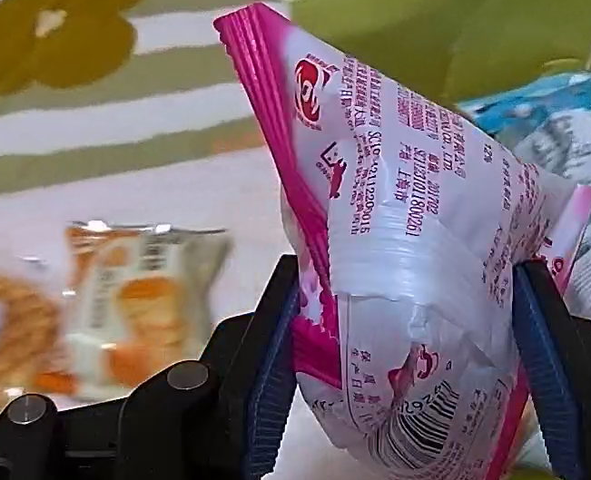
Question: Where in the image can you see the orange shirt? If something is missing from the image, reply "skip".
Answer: skip

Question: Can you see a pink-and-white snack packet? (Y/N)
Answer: Y

